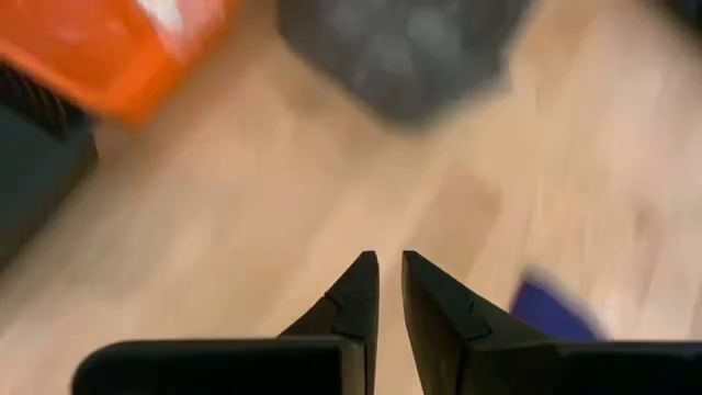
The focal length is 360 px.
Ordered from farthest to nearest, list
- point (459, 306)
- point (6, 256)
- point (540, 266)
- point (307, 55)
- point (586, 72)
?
point (586, 72) → point (540, 266) → point (307, 55) → point (6, 256) → point (459, 306)

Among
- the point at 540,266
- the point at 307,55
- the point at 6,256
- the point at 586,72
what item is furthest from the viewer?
the point at 586,72

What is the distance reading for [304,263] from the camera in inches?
7.73

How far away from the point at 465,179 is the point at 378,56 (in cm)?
9.8

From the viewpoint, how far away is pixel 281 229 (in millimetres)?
196

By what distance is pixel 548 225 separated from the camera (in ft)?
0.816

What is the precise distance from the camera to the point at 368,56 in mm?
223

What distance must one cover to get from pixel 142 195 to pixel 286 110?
0.090 m

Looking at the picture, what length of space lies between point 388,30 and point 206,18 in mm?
116

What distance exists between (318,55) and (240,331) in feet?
0.531

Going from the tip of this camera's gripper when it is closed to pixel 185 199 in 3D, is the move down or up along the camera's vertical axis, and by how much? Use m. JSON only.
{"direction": "up", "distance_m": 0.020}

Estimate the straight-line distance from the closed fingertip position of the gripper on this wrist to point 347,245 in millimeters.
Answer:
97

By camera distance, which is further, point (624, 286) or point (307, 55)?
point (624, 286)

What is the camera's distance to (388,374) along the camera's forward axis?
0.651ft

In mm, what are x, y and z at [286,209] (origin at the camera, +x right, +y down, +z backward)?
(-38, 4, -199)

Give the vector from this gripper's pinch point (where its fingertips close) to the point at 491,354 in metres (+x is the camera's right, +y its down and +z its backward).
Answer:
(0.010, 0.003, 0.059)

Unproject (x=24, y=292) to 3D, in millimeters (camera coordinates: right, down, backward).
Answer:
(-149, 41, -159)

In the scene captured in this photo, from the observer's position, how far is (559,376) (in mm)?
36

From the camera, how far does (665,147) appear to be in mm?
298

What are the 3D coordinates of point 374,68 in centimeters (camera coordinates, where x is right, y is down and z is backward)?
(1.3, -8.3, -22.3)

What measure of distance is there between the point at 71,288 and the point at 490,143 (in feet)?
0.838

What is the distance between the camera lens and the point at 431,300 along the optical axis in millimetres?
75

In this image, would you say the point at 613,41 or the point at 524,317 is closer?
the point at 524,317

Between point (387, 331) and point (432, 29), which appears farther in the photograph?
point (432, 29)

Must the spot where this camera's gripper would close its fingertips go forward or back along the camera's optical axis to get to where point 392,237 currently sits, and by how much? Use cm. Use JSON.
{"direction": "forward", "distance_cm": 10.4}

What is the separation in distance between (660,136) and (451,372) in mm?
348

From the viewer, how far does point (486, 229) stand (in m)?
0.234
